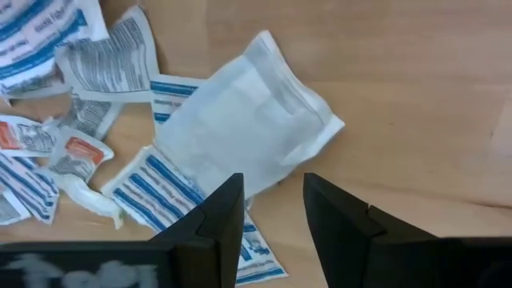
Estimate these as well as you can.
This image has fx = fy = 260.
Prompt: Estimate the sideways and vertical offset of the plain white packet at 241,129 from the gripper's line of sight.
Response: left 1.7 centimeters / up 1.9 centimeters

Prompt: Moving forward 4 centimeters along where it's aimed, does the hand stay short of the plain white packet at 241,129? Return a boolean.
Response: false

